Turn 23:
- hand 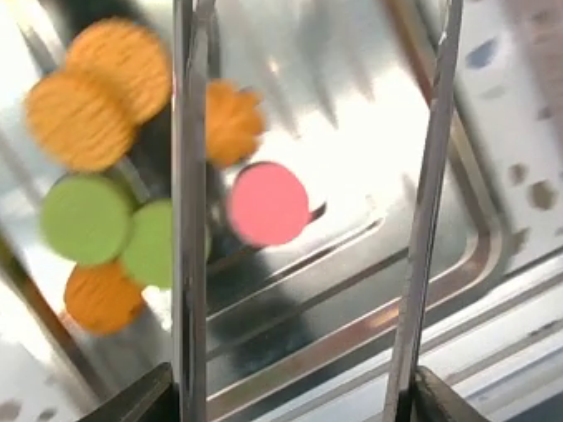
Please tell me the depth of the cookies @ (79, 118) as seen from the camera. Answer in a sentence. Along the camera's viewing axis, the cookies @ (79, 118) are 0.293 m out.
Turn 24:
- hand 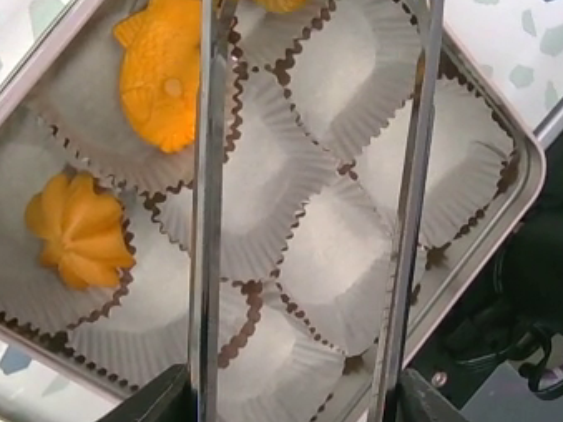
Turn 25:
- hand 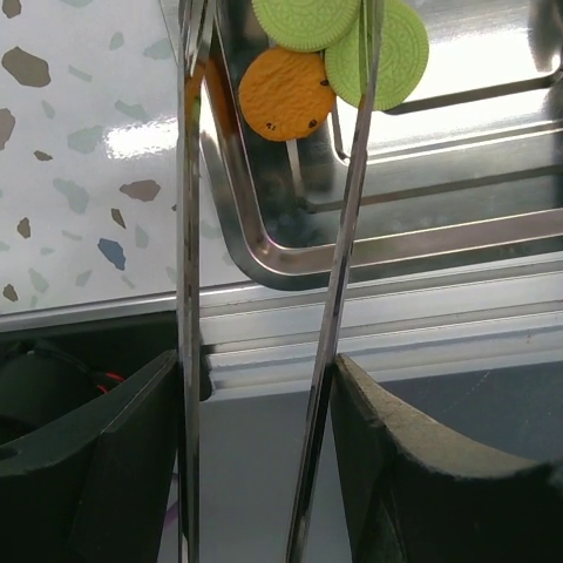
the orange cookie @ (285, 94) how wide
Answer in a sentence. The physical width of the orange cookie @ (285, 94) comes out to 0.040 m.
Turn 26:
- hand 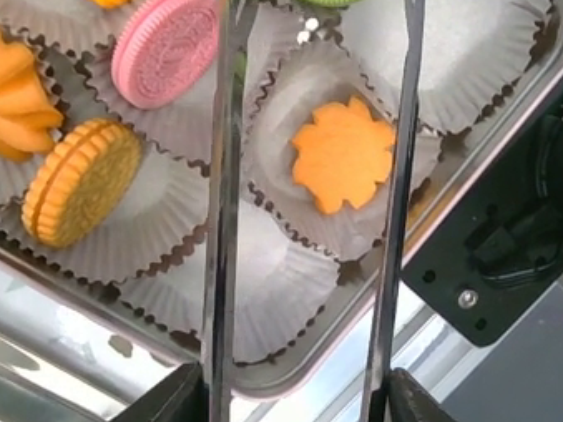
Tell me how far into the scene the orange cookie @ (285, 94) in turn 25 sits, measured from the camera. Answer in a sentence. The picture puts the orange cookie @ (285, 94) in turn 25 at a depth of 0.205 m.
